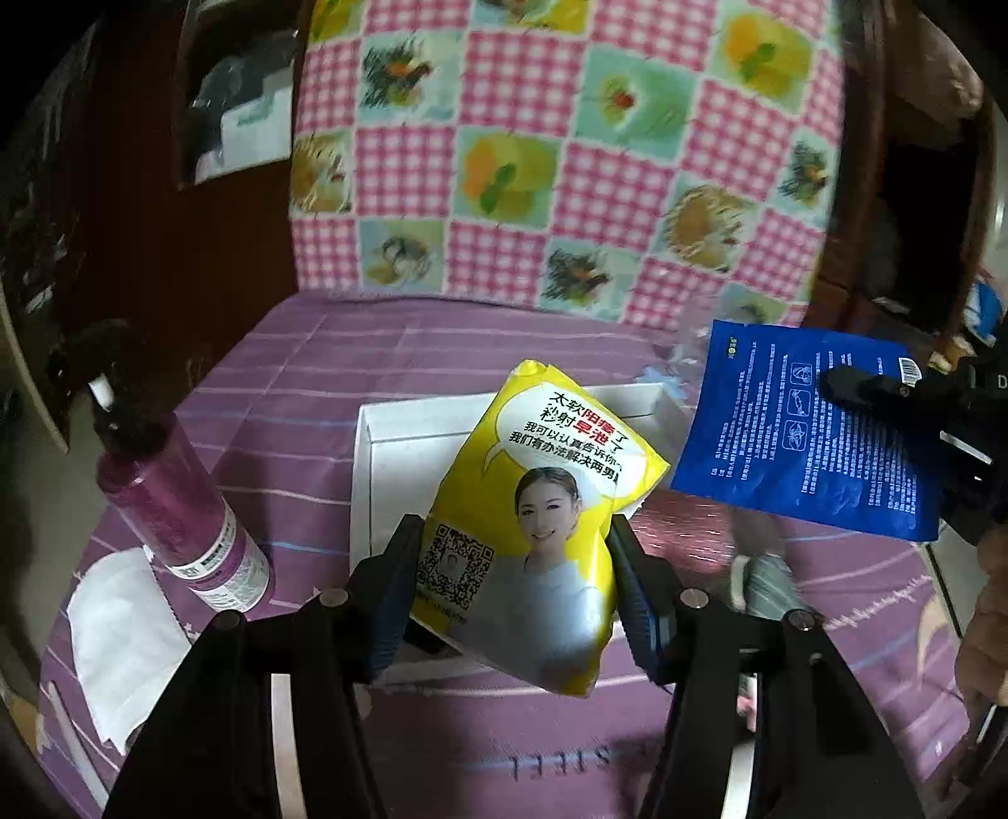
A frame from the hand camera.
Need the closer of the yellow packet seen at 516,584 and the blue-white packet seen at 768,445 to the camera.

the yellow packet

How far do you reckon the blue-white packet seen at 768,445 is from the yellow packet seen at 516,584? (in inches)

4.7 in

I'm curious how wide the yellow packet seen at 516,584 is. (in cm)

5.3 cm

